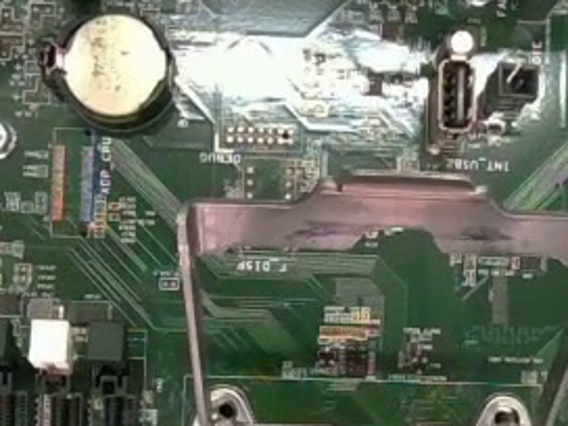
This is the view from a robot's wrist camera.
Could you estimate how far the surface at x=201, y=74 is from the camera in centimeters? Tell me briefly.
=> 17.5 cm or so.
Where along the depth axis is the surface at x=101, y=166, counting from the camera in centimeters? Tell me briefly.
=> I'd estimate 17.2 cm.
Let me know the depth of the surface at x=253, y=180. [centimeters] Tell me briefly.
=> Close to 17.1 cm.
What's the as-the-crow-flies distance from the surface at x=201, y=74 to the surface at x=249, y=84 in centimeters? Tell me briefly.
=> Looks like 1.0 cm.
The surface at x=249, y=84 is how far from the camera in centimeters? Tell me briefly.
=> I'd say 17.4 cm.
